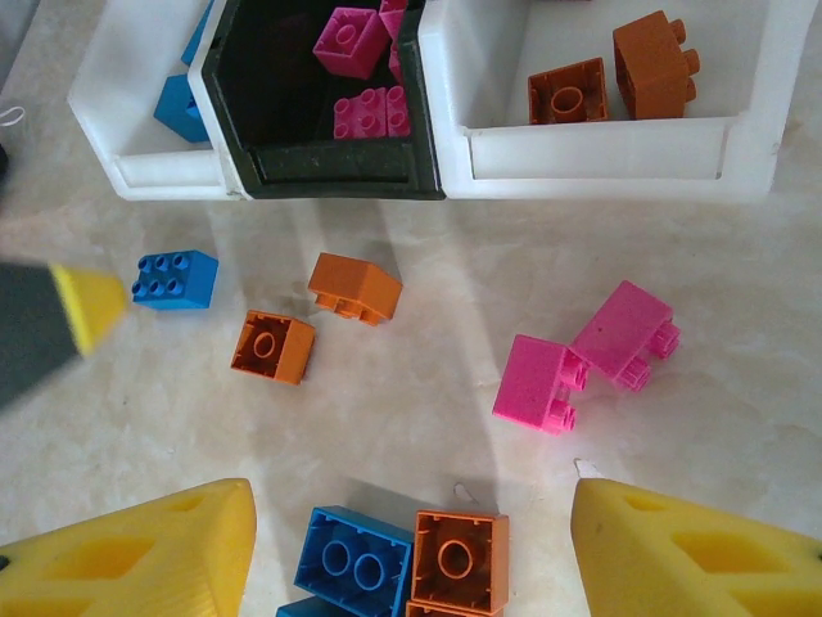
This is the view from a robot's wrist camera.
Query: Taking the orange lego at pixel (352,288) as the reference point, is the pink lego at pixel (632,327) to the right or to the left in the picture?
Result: Right.
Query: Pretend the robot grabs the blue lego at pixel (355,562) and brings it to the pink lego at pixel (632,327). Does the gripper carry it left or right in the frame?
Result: Right.
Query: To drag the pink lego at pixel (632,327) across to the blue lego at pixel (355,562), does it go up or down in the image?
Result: Down.
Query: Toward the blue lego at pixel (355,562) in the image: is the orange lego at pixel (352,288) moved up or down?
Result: Down.
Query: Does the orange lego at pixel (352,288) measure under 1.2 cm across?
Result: No.
